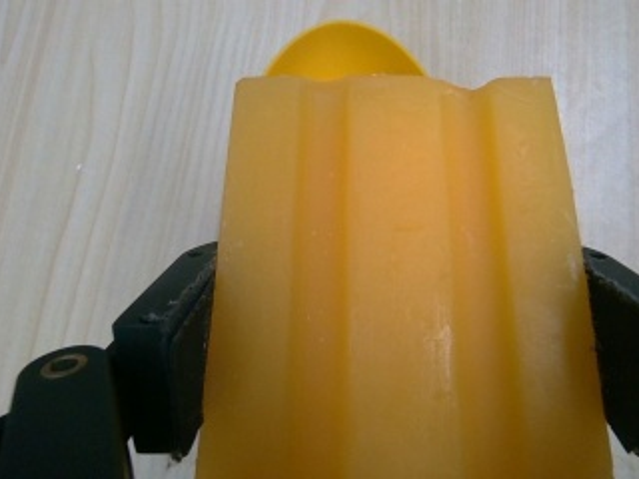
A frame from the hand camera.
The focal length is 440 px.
**Question:** Please determine how far apart the orange scoop at (398, 290) and pixel (208, 174) are. Measure in cm.
**Answer:** 16

**Question:** Ranking pixel (208, 174) and the orange scoop at (398, 290) by distance from the camera, which comes out farther?
**Answer:** pixel (208, 174)

**Question:** As seen in the photo, which lies farther from the camera: pixel (444, 444) or pixel (616, 50)?
**Answer:** pixel (616, 50)

**Question:** Which is nearer to us in this shot, pixel (472, 74) or pixel (260, 278)?
**Answer:** pixel (260, 278)

**Question:** Tell me the distance between the camera and pixel (300, 94). Measure in cm.
**Answer:** 9

**Question:** How much distance separates the camera from pixel (502, 394)? Measure in cm.
**Answer:** 7

